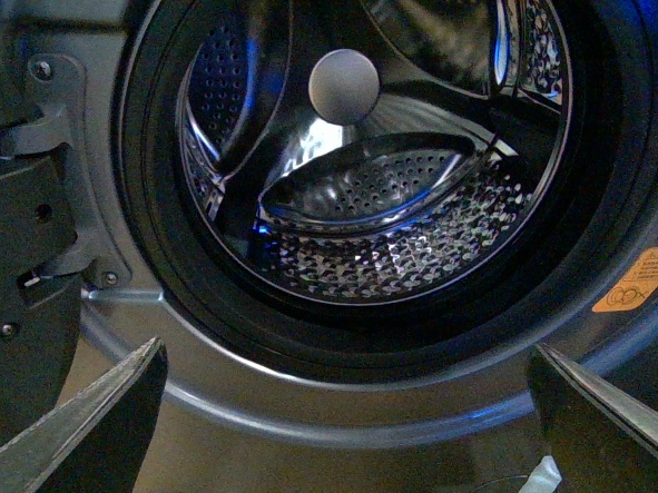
Q1. fingertips to the door hinge at (47, 189) under 0.4 metres?
A1. yes

